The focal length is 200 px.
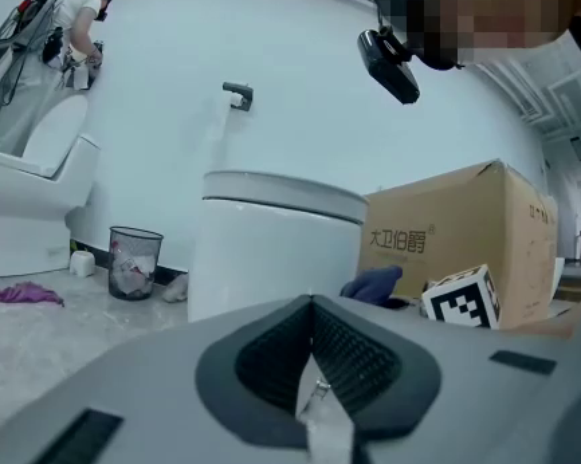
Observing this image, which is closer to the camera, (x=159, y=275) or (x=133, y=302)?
(x=133, y=302)

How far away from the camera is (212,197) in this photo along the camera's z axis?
302 mm

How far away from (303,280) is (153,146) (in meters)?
1.112

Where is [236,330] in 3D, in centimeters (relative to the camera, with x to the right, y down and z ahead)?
(-2.3, 4.3, 8.5)

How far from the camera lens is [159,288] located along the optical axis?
0.887 metres

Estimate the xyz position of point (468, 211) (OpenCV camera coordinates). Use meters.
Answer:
(0.481, -0.039, 0.433)

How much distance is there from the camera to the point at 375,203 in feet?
3.001

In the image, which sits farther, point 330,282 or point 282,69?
point 282,69

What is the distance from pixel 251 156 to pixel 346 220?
0.865 m

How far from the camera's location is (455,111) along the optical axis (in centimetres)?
128.0

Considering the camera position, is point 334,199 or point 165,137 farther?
point 165,137

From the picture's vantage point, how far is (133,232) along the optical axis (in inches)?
31.60

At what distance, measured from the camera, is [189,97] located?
930 mm

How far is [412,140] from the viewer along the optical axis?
1.191 meters

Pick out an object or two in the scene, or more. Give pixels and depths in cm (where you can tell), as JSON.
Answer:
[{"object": "toilet", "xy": [281, 240], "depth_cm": 26.5}, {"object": "mesh waste bin", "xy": [132, 262]}, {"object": "box", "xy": [452, 235], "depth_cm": 48.5}, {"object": "purple rag", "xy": [27, 294]}]

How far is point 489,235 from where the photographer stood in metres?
0.374

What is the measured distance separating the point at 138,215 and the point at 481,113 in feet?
9.933

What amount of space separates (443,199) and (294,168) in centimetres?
74.6
